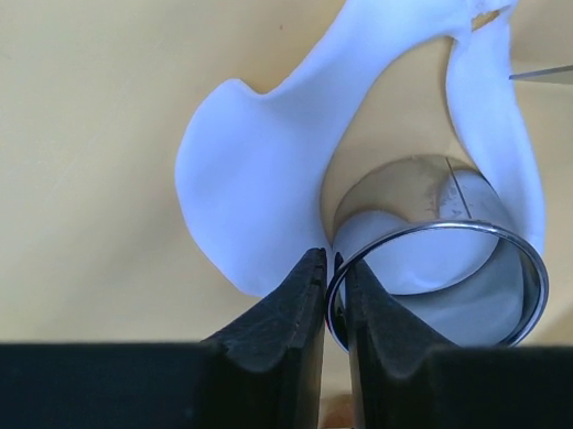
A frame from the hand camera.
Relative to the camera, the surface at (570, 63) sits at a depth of 119 millimetres.
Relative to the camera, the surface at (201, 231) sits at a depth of 156 millimetres.
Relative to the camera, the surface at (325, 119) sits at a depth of 130 millimetres.
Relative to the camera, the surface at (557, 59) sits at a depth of 119 millimetres.
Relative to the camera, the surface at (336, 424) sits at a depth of 205 millimetres.
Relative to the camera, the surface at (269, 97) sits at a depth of 128 millimetres.
